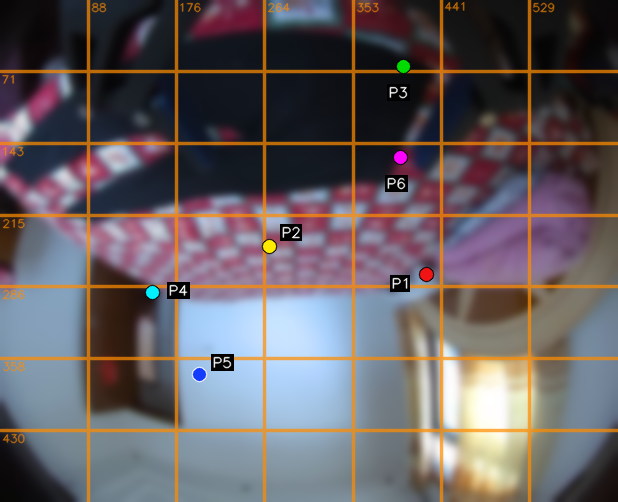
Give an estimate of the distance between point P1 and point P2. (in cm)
71.2 centimetres
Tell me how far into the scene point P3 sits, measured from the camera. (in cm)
23.3 centimetres
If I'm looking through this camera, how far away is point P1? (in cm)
99.2 centimetres
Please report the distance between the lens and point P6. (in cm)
39.1 centimetres
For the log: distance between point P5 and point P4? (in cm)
247.0 centimetres
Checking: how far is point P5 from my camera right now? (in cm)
200.2 centimetres
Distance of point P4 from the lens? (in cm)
360.1 centimetres
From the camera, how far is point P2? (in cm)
73.6 centimetres
